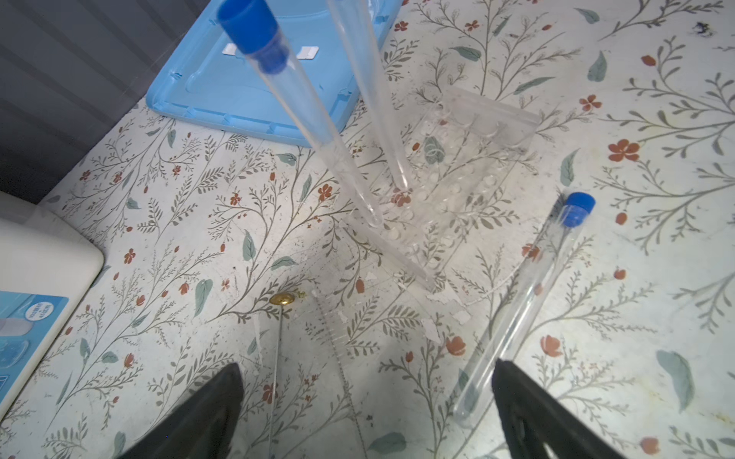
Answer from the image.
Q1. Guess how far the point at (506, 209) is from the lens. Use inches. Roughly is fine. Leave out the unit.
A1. 8

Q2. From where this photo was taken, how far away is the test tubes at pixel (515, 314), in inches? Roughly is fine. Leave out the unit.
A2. 7

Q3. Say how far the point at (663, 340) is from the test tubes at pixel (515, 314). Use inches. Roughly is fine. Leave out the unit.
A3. 3

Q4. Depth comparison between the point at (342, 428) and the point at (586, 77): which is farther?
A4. point at (586, 77)

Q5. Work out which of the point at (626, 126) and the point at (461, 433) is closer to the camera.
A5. point at (461, 433)

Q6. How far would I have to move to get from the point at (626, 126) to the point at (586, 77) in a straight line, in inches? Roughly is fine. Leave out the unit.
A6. 2

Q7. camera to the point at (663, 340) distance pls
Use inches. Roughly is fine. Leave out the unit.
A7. 6

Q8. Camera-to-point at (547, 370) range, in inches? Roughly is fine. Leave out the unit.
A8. 6

